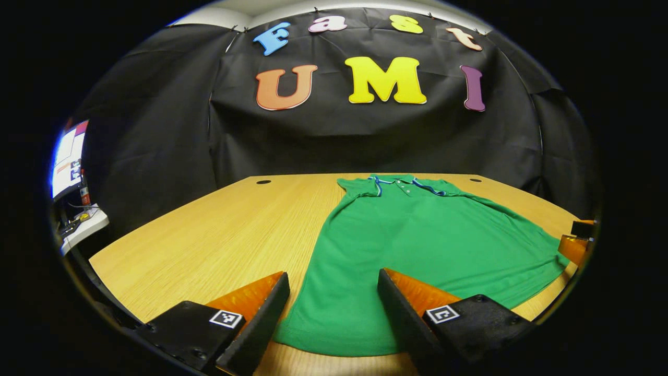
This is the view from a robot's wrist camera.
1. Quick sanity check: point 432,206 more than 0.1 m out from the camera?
Yes
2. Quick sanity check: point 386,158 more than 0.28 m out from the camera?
Yes
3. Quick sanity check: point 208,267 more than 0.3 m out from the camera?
No
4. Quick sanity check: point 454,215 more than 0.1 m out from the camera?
Yes
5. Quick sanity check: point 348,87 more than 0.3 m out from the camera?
Yes
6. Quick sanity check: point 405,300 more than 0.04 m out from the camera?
Yes
